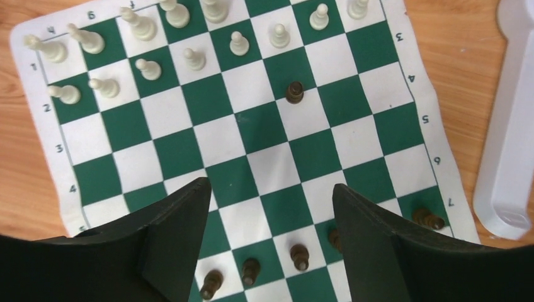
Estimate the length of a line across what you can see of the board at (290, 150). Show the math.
Real size: about 35.1 cm
Endpoints: (43, 150), (450, 150)
Apparent size = 450 - 43 = 407 px
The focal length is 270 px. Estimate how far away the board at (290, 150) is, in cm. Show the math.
Distance = focal length * real size / apparent size = 270 * 35.1 / 407 = 23.3 cm
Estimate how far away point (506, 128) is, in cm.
21.1
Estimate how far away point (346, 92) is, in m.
0.230
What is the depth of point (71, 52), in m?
0.233
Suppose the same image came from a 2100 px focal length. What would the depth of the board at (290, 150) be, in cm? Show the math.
Distance = focal length * real size / apparent size = 2100 * 35.1 / 407 = 181.1 cm
